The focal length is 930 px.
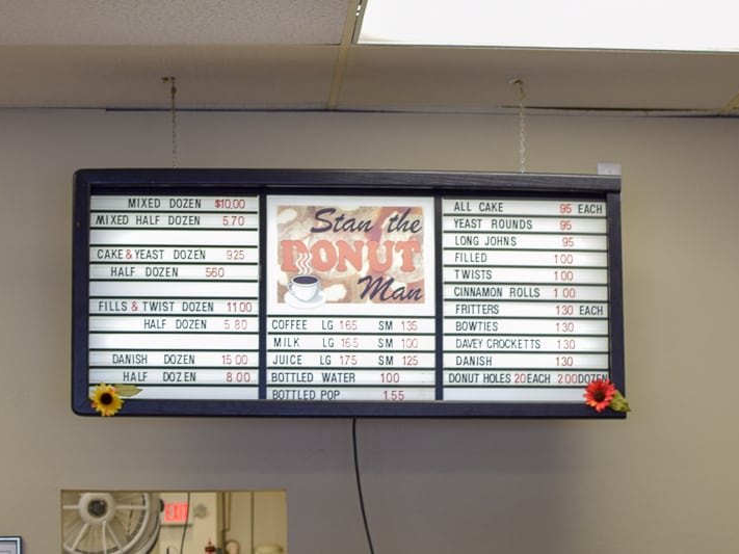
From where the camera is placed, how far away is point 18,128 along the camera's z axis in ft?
10.0

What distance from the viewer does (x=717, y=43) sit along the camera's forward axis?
98.4 inches

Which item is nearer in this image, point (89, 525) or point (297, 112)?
point (297, 112)

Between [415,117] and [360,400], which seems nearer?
[360,400]

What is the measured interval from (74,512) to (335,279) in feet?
9.20

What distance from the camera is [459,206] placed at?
271 centimetres

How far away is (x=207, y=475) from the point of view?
9.80 feet

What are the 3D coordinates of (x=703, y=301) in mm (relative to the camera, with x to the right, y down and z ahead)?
(1108, 83, 3099)

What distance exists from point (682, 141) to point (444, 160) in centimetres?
81

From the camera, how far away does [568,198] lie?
2.73 metres

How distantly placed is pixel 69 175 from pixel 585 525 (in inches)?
80.3

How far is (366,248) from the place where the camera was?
269cm

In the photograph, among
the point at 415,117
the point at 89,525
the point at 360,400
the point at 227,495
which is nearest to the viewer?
the point at 360,400

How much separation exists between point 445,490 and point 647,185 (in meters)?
1.21

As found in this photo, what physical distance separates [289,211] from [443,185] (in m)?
0.45

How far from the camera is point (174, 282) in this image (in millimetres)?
2670

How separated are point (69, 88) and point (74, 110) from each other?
217mm

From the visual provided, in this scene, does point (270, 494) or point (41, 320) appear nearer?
point (41, 320)

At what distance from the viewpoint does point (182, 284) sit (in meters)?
2.67

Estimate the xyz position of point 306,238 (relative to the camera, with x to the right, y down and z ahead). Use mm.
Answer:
(-182, -110, 2671)

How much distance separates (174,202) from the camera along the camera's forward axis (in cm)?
268

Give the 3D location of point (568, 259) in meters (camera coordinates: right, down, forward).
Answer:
(0.58, -0.05, 2.72)

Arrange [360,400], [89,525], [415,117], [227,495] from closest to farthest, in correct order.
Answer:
[360,400], [415,117], [89,525], [227,495]
